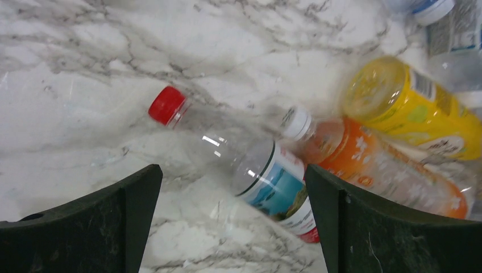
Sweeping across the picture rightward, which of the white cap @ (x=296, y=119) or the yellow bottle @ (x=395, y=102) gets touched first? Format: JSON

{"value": "the white cap"}

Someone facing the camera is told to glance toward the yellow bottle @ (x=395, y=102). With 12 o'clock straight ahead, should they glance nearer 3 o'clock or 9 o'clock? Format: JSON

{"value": "9 o'clock"}

